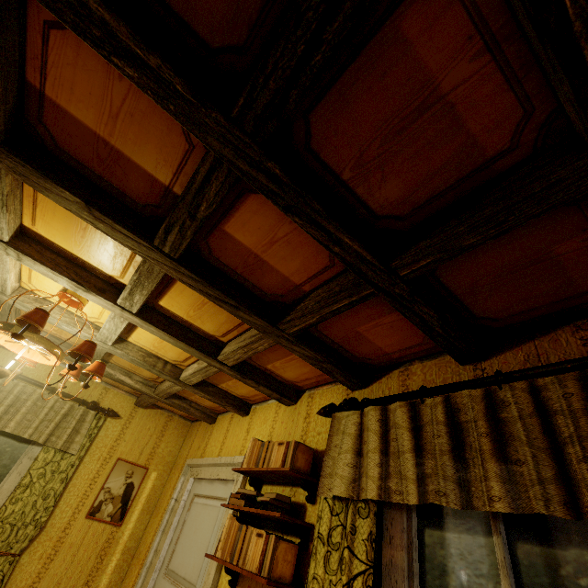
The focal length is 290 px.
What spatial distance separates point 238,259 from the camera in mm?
1665

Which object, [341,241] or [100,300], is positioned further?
[100,300]

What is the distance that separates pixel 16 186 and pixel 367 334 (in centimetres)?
217

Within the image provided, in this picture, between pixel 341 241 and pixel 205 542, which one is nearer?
pixel 341 241

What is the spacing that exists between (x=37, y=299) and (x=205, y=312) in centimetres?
160

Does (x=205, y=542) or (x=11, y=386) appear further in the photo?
(x=11, y=386)

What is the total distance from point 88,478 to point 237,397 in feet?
7.01

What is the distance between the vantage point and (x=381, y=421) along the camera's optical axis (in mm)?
1688

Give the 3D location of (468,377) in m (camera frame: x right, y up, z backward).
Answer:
(0.99, -0.47, -1.67)

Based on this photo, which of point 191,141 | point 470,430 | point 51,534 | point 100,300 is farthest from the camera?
point 51,534

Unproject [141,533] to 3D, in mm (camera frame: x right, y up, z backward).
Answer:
(-1892, -2978, -3658)

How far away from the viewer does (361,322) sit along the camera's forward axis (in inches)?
72.3

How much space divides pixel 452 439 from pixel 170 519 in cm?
349

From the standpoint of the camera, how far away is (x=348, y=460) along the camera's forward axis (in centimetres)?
169

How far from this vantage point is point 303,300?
5.78ft

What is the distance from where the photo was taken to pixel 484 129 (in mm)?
958

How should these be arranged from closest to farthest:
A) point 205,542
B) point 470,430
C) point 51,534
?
point 470,430 < point 205,542 < point 51,534

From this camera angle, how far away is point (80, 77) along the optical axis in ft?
3.67

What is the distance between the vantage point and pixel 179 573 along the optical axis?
2750mm

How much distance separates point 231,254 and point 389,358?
1296 millimetres

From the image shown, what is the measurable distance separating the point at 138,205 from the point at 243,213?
0.58 meters

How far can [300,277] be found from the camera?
1664 millimetres

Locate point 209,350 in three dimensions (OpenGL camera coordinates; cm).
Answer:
(-70, -47, -242)
